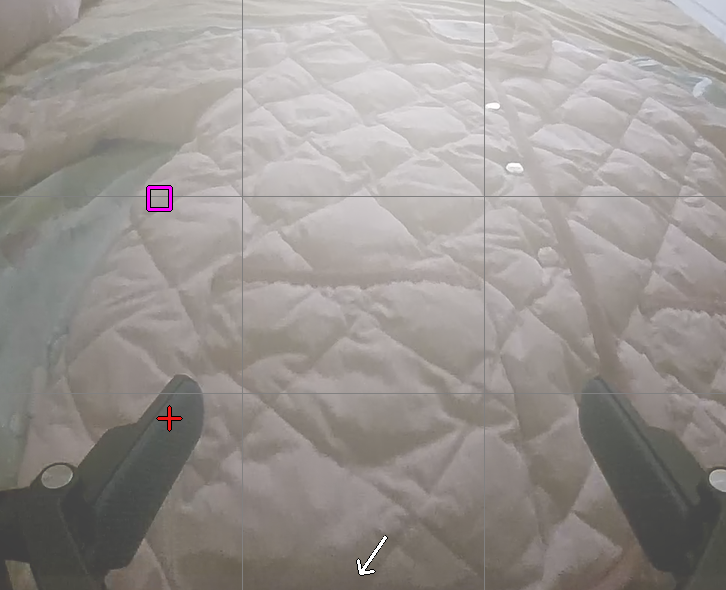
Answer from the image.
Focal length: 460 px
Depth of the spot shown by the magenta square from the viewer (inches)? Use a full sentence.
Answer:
The depth of the spot shown by the magenta square is 10.8 in.
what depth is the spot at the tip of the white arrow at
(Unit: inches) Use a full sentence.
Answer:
The spot at the tip of the white arrow lies at roughly 5.4 in from the camera.
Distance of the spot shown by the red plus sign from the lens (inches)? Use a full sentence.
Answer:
The estimated depth of the spot shown by the red plus sign from the camera is 3.8 in.
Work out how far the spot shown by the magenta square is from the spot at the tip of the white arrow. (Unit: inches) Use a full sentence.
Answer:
Between the spot shown by the magenta square and the spot at the tip of the white arrow, the distance is 9.7 in.
